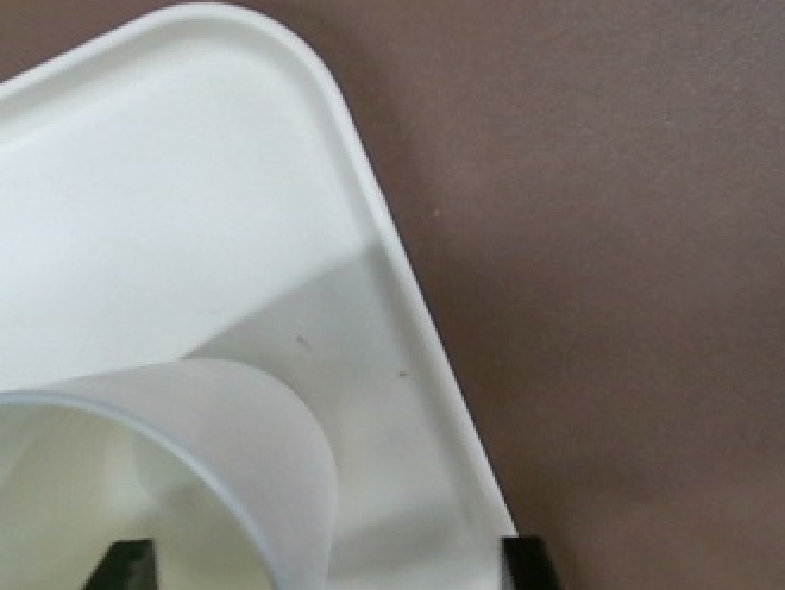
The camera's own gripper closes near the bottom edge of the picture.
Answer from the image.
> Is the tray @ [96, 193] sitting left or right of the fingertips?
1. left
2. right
1.
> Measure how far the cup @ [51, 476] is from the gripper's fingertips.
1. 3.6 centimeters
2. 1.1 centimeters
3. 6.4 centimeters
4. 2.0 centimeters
3.
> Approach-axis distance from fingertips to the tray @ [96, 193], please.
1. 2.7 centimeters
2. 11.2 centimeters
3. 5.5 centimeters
3.
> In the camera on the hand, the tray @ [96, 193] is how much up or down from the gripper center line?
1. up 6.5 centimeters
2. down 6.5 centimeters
1.
